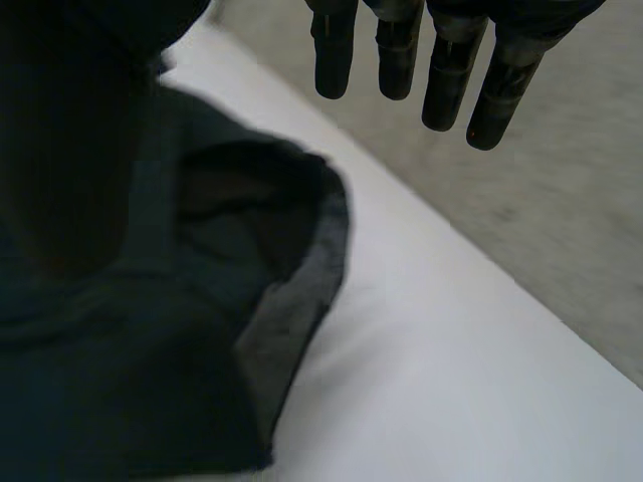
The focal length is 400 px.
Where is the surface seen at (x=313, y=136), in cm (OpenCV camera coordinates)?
(-0.7, -17.2, 67.0)

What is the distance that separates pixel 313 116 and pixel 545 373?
56.0 cm

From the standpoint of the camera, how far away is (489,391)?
0.355 meters

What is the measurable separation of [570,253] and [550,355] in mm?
175

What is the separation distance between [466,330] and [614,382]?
26.8cm

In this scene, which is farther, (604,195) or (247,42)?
(247,42)

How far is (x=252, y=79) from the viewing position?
737 millimetres

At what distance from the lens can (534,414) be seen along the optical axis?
0.365 m

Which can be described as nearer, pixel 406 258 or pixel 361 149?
pixel 406 258

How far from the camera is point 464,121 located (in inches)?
24.85

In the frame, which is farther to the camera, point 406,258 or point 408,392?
point 406,258

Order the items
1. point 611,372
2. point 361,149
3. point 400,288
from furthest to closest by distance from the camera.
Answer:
point 361,149, point 611,372, point 400,288

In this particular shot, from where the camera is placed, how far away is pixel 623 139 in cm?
51.7

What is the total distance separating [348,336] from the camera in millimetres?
315

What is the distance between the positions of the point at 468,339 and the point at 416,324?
0.071m

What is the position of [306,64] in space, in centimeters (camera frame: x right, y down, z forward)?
(-2.2, -34.7, 79.0)

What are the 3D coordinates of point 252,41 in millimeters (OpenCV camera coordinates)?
(-143, -431, 865)

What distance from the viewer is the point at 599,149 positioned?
534 millimetres

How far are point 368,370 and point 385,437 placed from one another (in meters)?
0.050

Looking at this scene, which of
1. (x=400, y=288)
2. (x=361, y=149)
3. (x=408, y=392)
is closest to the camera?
(x=408, y=392)

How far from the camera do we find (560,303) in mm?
588

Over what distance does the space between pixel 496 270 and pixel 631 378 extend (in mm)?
225

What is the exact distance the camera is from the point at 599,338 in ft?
1.851
